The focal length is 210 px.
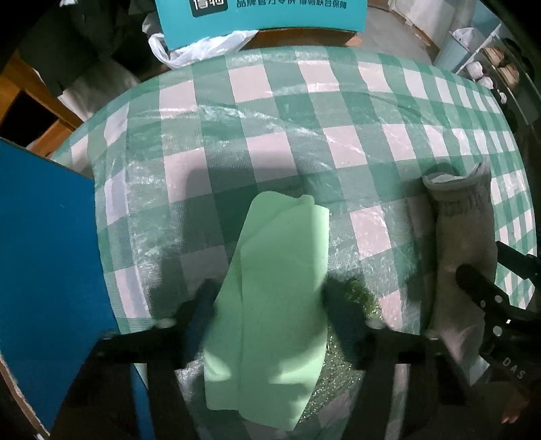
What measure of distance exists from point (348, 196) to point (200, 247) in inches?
4.25

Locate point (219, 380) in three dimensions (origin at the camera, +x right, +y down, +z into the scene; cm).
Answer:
(-3.1, 9.6, 10.3)

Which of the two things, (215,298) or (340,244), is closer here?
(215,298)

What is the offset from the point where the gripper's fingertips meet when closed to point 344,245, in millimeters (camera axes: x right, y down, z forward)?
(52, -23, 8)

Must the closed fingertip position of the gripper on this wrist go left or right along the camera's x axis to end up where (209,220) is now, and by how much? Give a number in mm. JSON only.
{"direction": "left", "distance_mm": 38}

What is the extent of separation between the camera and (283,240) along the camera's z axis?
0.119 meters

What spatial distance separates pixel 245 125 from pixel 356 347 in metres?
0.149

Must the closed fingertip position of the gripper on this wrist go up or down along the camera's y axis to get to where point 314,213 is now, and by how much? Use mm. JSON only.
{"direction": "up", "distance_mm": 43}

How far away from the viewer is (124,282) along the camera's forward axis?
11.7 centimetres

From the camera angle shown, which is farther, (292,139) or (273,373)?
(292,139)

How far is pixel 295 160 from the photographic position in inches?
5.50

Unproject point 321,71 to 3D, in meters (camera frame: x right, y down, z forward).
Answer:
(0.045, -0.135, 0.139)

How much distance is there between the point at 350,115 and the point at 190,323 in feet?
0.589

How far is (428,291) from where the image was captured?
0.138 meters

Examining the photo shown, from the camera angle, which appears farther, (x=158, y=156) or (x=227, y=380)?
(x=158, y=156)

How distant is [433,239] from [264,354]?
0.169m

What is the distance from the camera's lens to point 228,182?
0.438 ft

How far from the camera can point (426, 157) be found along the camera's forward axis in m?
0.149

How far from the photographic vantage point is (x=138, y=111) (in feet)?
0.410

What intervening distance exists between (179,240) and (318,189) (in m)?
0.099

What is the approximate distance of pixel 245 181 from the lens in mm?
135

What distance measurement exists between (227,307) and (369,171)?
14.0cm

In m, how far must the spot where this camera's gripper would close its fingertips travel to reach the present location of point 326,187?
0.076

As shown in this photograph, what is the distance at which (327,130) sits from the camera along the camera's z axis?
143mm

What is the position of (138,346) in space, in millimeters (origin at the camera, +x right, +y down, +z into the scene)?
(-50, 45, 57)
